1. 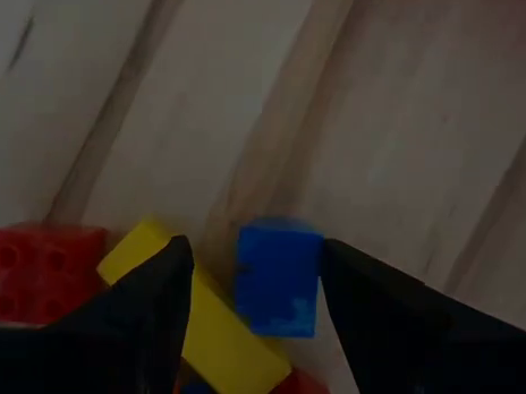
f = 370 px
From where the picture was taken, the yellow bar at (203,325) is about 11.5 cm away.
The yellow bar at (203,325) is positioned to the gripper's left.
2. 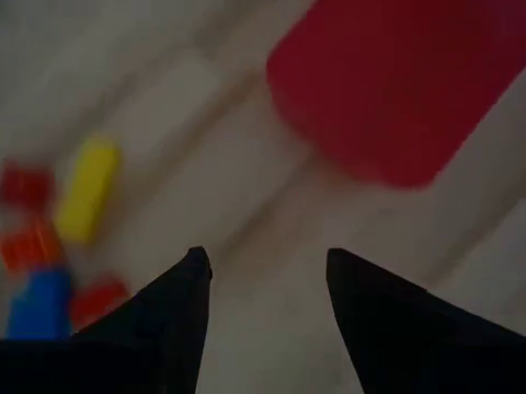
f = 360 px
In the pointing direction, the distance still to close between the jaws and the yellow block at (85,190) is 15.2 cm.
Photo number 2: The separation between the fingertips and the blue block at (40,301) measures 20.6 cm.
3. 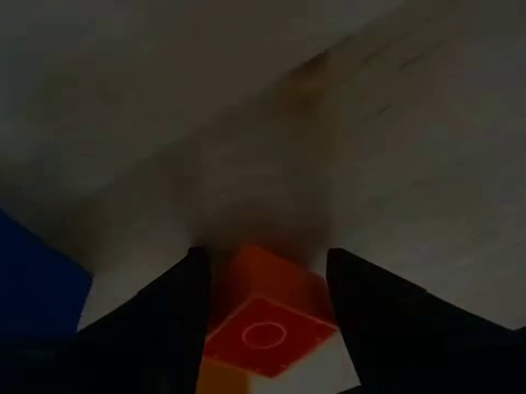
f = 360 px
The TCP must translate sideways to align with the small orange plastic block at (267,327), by 0.2 cm left.
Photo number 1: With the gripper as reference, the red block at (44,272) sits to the left.
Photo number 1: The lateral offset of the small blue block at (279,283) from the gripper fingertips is 0.5 cm right.
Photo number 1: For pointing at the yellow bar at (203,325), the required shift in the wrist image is down.
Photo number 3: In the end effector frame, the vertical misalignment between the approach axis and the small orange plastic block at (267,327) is 1.2 cm down.
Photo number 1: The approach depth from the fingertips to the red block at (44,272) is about 0.9 cm.
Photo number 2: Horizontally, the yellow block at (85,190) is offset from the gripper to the left.
